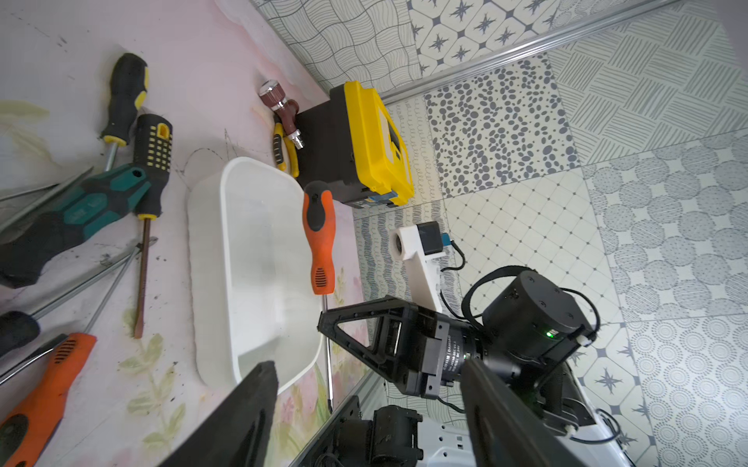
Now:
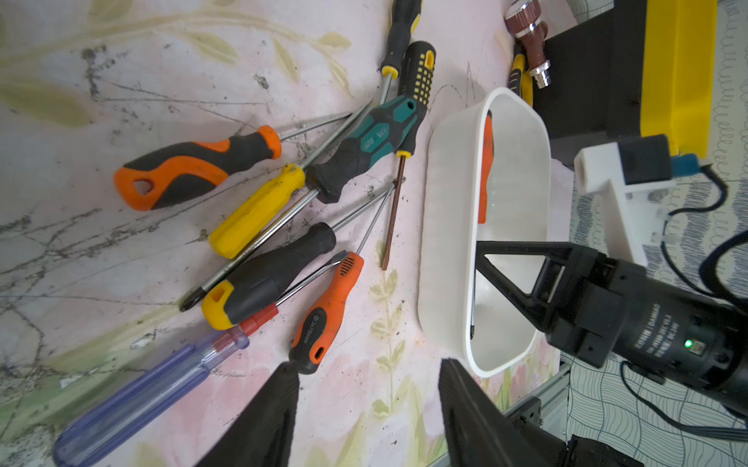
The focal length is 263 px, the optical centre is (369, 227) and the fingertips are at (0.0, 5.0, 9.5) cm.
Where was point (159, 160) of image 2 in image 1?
out of view
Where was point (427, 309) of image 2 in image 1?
[205, 361]
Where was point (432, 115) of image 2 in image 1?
[188, 176]
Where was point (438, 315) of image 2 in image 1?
[215, 363]
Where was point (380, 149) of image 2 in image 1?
[97, 219]
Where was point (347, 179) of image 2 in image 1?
[51, 255]
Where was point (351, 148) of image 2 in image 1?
[51, 223]
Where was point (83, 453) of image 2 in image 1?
out of view
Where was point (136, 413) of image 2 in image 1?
out of view
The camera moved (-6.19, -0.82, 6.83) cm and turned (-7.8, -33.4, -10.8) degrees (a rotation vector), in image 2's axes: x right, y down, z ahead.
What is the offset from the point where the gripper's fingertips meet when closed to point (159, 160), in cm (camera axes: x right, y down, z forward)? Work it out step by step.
Same point in image 1: out of view, so can't triangulate
Estimated depth ~ 12.0 cm
Right of the camera ~ -9.6 cm
Down from the camera ~ -2.9 cm
Offset = (right, down, depth) - fingertips = (-9.6, -2.9, 12.0) - (0.0, 5.0, 9.5) = (-9.6, -7.9, 2.5) cm
Is that point where the fingertips would close? no
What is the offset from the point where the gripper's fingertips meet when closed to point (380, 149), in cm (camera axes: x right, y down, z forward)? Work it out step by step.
Same point in image 1: (97, 219)
Lens distortion: small
With the camera's turn undone = (97, 219) rotated by (7.8, 33.4, 10.8) degrees = (315, 165)
Shift in x = 315 - 380 = -65 px
Pixels from centre = 315 - 369 = -54 px
Depth = (focal length * move right - pixels from centre * move ahead) / shift = (263 * (-6.19) - (-54) * 6.83) / (-65) = (-1627.97 - (-368.82)) / (-65) = -1259.15 / (-65) = 19.4 cm
Right of the camera ~ 0.8 cm
Down from the camera ~ -5.4 cm
Offset = (right, down, depth) - fingertips = (0.8, -5.4, 19.4) - (0.0, 5.0, 9.5) = (0.8, -10.4, 9.9) cm
Is that point where the fingertips would close? no
